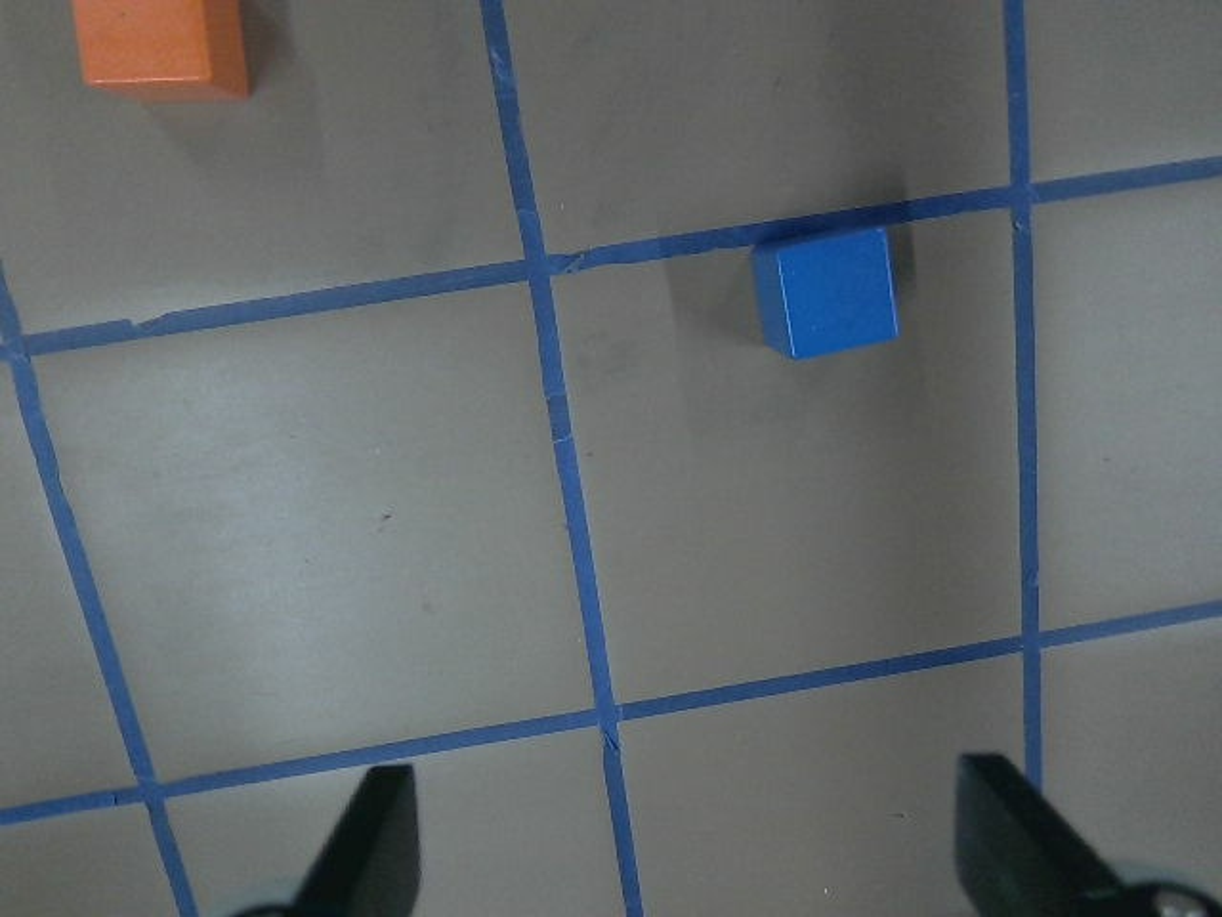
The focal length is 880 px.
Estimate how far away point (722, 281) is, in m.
0.43
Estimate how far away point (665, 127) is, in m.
0.41
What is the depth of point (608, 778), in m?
0.48
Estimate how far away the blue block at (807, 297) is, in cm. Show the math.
Real span: about 6.2 cm
Edges: (758, 306), (893, 284)
Apparent span = sqrt((893 - 758)^2 + (306 - 284)^2) = 137 px
Depth = focal length * real span / apparent span = 880 * 6.2 / 137 = 39.8 cm
